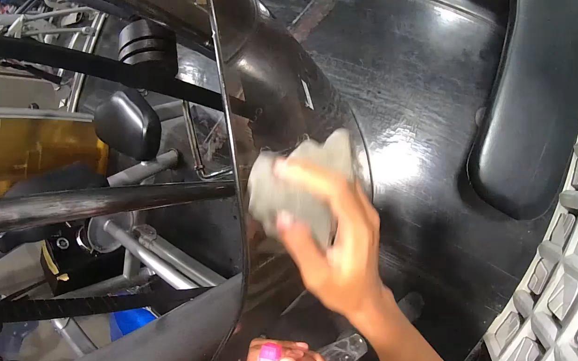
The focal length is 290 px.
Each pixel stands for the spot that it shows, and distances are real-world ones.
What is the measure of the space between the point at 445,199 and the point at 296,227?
876 mm

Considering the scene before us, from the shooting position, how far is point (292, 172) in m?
0.181

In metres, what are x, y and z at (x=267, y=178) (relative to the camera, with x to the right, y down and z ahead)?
(-0.013, -0.001, 0.175)

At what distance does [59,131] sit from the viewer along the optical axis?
154.9 cm

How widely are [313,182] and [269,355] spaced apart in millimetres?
152

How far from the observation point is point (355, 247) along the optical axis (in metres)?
0.196

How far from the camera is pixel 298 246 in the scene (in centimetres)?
19.4

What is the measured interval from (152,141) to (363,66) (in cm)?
80.1

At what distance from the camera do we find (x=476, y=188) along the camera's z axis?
52.4 centimetres

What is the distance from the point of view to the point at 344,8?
998 mm

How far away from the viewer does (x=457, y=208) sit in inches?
34.03

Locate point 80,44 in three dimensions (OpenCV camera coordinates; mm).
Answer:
(-1581, -1110, 1597)

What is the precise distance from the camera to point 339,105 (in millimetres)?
1019

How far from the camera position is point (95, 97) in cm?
164.2

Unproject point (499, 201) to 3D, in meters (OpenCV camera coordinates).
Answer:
(0.446, 0.030, 0.485)
